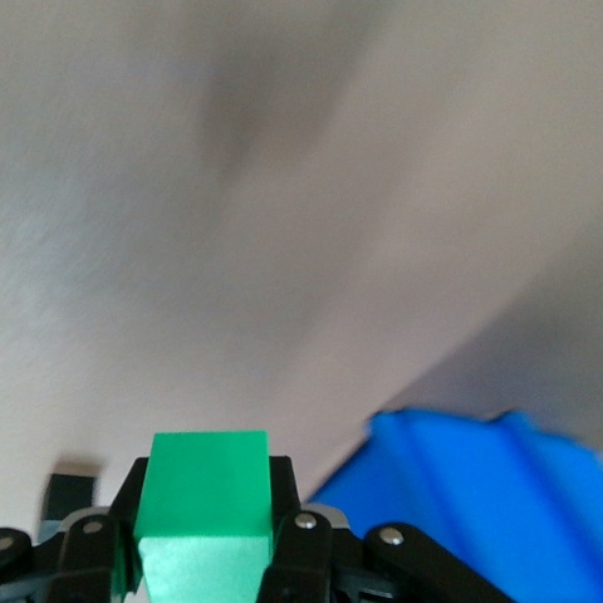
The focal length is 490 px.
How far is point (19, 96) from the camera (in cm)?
18.0
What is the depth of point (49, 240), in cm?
22.3
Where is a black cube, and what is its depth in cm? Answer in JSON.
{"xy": [73, 489], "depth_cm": 34.8}
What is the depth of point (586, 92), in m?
0.217
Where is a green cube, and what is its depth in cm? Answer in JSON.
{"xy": [209, 484], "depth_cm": 13.1}
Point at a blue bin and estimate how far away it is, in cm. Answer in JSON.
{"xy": [481, 501], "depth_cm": 31.5}
